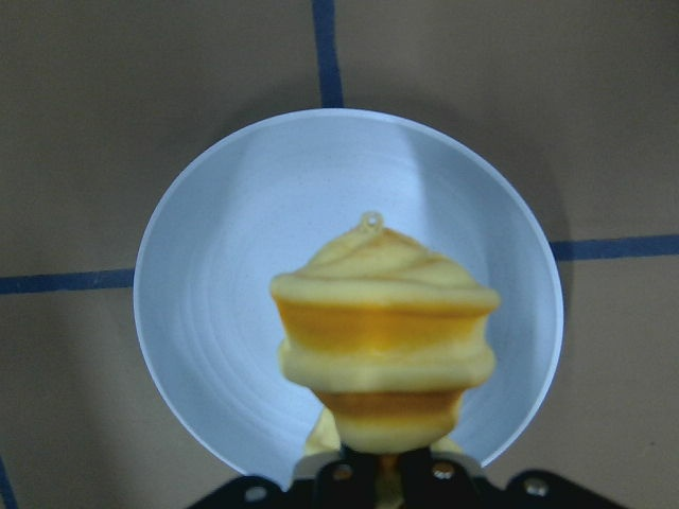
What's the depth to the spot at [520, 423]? 9.2 inches
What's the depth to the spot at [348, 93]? 8.9 inches
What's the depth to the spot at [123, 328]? 10.8 inches
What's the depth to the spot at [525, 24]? 8.2 inches
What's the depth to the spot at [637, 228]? 9.0 inches
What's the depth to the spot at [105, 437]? 11.7 inches
